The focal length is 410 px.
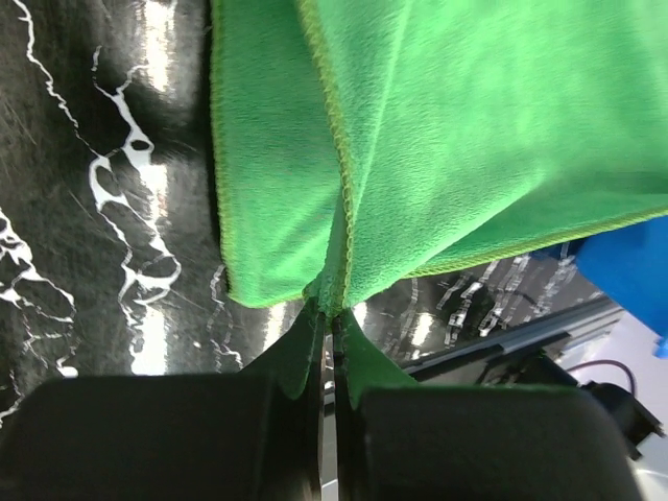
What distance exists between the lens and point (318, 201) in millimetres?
217

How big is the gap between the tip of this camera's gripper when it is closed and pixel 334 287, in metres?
0.012

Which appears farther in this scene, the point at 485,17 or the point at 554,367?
the point at 554,367

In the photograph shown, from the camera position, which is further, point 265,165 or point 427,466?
point 265,165

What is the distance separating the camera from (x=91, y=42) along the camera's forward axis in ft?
0.451

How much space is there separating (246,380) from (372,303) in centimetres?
26.8

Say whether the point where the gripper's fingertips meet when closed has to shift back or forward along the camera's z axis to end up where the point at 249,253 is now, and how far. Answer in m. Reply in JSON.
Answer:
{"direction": "forward", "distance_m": 0.065}

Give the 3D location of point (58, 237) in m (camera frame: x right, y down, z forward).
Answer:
(-0.114, -0.007, 0.166)

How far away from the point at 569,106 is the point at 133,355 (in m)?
0.285

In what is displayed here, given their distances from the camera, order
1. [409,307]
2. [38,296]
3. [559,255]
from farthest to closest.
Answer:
1. [559,255]
2. [409,307]
3. [38,296]

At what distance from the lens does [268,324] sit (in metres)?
0.260

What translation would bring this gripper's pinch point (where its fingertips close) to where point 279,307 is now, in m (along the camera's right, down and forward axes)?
(-0.034, 0.014, 0.107)

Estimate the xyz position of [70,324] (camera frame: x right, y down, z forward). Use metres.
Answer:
(-0.124, 0.033, 0.189)

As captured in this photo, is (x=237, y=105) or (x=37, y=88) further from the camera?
(x=237, y=105)

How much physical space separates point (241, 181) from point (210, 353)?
0.114m

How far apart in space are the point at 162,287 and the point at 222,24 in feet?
0.408

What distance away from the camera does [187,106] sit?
6.49 inches

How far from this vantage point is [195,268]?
209 millimetres

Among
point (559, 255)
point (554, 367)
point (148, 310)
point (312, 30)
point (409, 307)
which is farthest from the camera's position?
point (554, 367)

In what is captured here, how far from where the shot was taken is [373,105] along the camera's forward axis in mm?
126

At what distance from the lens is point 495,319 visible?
0.448m

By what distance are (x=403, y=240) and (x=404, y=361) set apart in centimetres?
7.8

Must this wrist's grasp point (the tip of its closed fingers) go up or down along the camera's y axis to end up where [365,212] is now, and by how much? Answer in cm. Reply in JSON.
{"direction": "up", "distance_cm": 3.5}

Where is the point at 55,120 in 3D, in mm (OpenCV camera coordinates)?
(-100, -48, 144)

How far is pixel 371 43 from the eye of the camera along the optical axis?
0.400 ft

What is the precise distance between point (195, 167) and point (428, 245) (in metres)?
0.107

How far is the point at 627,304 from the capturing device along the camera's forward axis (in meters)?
0.408
